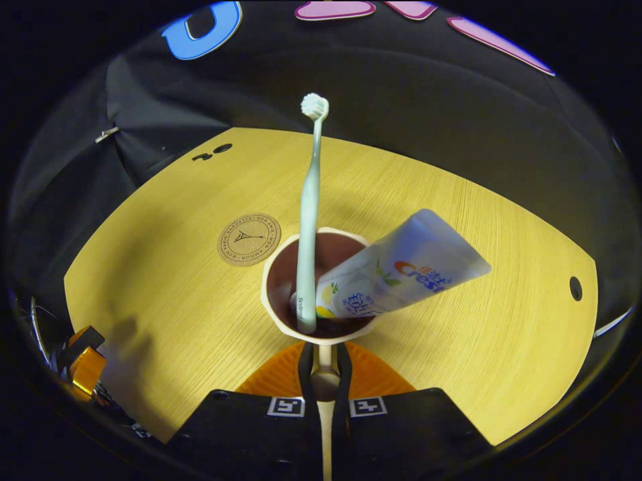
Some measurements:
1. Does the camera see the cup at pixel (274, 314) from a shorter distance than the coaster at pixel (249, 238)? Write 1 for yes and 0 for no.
1
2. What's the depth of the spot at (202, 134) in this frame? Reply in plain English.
It's 585 mm away.
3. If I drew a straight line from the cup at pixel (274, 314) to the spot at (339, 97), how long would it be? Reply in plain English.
I'd say 395 mm.
